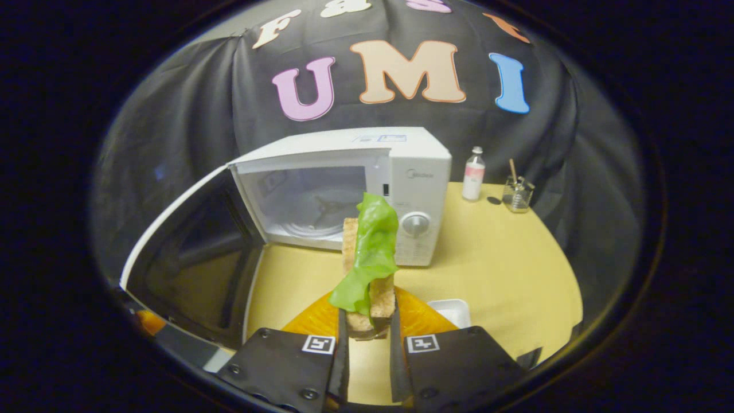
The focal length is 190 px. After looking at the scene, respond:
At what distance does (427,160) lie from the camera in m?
0.222

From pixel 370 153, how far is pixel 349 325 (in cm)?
24.0

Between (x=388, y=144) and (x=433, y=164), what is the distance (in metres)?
0.083

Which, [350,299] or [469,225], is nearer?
[350,299]

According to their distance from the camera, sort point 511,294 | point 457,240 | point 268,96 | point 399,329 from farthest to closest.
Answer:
point 268,96, point 457,240, point 511,294, point 399,329

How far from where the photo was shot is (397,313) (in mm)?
94

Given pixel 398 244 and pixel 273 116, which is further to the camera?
pixel 273 116

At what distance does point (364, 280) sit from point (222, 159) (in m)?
0.888

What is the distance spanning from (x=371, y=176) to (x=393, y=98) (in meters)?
0.455

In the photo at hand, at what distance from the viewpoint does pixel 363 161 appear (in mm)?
266

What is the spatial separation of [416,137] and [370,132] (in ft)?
0.422

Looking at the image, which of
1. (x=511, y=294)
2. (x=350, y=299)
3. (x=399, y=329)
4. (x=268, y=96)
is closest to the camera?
(x=399, y=329)

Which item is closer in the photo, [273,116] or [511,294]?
[511,294]

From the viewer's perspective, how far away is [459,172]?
0.641 meters

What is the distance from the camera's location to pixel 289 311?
0.275 metres

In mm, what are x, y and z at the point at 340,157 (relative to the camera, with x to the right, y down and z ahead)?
(-41, -92, 267)

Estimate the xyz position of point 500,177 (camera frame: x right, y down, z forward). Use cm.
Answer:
(55.3, -15.5, 60.0)

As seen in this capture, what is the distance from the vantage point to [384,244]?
11.5 cm

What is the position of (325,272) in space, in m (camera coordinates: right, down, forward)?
(-0.087, 0.148, 0.358)

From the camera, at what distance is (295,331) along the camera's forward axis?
71mm

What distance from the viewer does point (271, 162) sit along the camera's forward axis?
28.6cm

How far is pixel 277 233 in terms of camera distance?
41.2cm

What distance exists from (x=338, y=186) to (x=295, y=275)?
28.3cm
